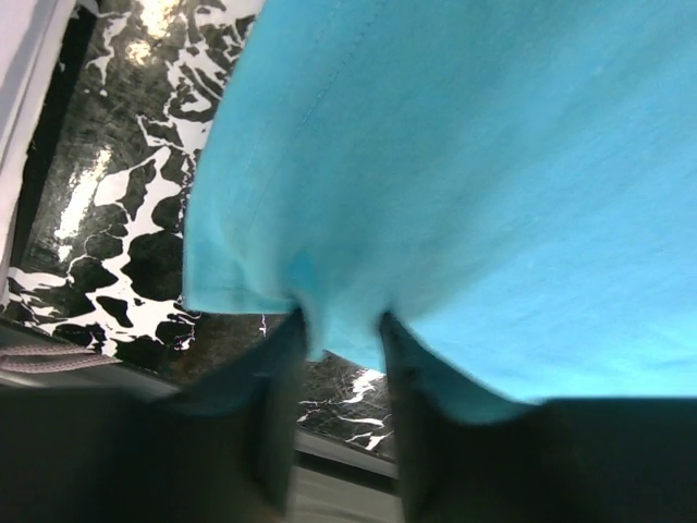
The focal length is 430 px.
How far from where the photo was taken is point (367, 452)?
23.3 cm

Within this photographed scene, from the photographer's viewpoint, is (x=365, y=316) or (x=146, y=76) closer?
(x=146, y=76)

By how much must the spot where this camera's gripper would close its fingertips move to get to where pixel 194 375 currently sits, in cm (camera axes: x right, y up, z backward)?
(-6.4, -2.7, -2.9)

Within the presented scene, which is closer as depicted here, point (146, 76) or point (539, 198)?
point (146, 76)

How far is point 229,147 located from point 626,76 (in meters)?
0.091

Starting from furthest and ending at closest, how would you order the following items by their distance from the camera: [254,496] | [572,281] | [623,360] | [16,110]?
[623,360] → [572,281] → [16,110] → [254,496]

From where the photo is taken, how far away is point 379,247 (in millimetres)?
127

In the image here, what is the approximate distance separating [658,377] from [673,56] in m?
0.137

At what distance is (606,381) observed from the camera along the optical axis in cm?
17.6

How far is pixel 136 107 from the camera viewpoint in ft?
0.314

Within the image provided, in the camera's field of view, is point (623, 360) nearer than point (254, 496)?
No

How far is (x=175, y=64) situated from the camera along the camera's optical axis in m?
0.089

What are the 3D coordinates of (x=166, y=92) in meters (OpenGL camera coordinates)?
(-0.041, 0.038, -0.093)

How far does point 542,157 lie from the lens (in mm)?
105

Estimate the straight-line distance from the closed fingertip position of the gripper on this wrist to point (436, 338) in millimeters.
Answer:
35

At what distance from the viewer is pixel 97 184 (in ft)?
0.364

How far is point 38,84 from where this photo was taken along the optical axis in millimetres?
83

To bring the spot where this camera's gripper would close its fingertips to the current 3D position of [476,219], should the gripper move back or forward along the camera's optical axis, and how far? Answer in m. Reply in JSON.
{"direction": "back", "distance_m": 0.030}

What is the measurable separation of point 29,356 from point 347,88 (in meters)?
0.159

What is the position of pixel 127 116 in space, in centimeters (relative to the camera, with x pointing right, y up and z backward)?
(-5.1, 3.5, -9.7)

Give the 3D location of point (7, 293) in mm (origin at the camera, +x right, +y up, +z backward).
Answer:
(-116, -10, -142)

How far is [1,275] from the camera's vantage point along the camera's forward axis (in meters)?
0.129

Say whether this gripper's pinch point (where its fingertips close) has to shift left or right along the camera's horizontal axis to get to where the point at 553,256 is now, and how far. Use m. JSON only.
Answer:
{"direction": "right", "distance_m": 0.064}

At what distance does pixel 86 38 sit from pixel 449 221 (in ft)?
0.311

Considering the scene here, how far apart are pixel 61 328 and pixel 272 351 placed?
105 mm

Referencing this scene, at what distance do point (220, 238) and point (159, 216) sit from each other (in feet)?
0.057

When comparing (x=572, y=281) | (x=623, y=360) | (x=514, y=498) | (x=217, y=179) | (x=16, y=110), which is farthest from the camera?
(x=623, y=360)
